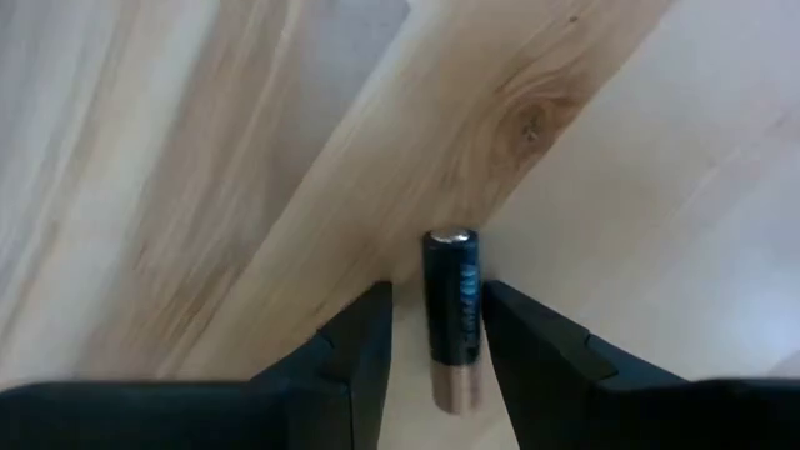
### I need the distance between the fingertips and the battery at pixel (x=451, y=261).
1.7 cm

